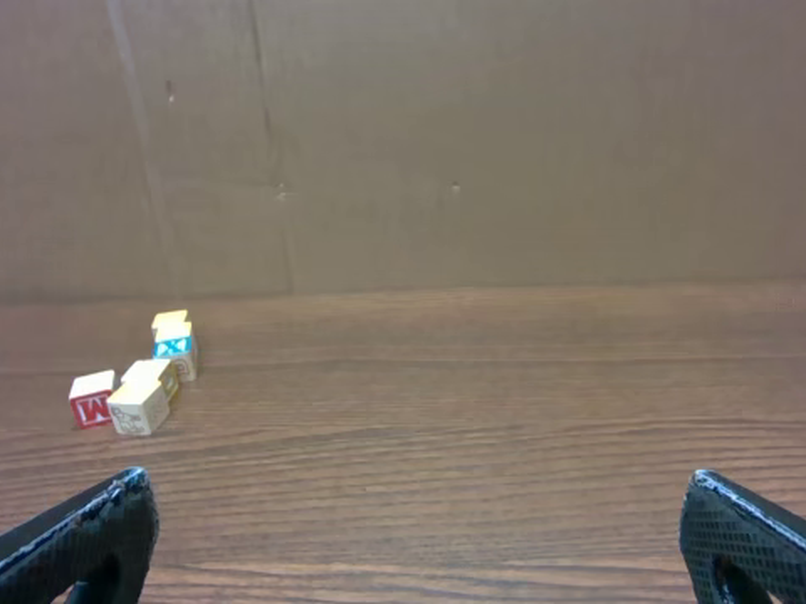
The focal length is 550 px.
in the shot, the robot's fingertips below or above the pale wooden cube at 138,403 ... below
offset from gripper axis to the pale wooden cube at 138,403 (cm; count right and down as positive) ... [-20.7, 16.6]
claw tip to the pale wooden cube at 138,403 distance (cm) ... 37.3
